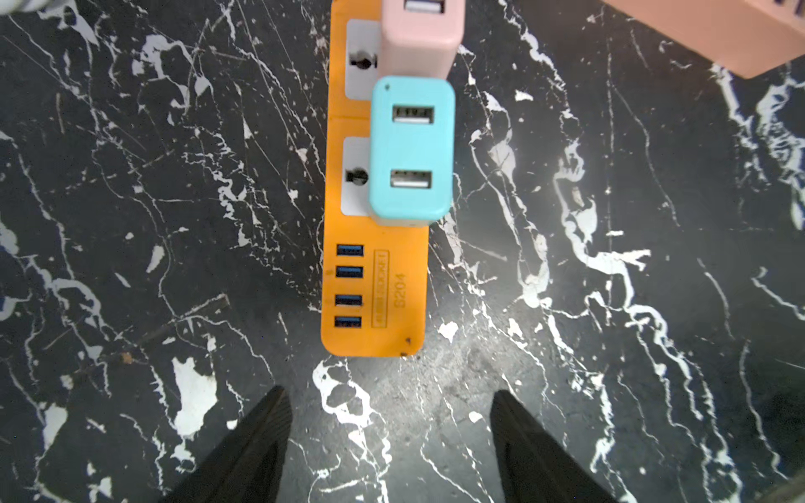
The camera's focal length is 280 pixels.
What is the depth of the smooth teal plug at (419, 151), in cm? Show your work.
Actual span ~ 2.4 cm
Edge pixels: (370, 150), (453, 153)
Span in the image = sqrt((453 - 370)**2 + (153 - 150)**2) = 83 px
Depth = focal length * actual span / span in the image = 280 * 2.4 / 83 = 8.1 cm
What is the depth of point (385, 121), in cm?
8.0
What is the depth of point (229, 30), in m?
0.149
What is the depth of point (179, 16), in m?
0.147
